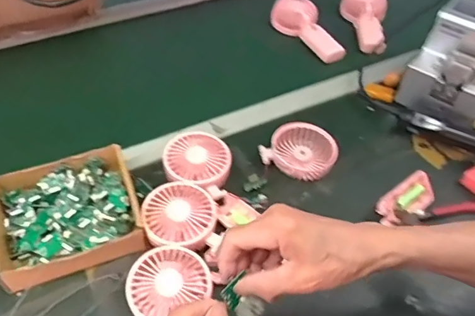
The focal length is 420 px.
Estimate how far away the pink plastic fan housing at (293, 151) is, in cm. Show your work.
Opposite edges: (258, 150), (338, 150)
Real size ≈ 11.8 cm
Size in the image = 338 - 258 = 80 px
Depth = focal length * real size / size in the image = 420 * 11.8 / 80 = 62.0 cm
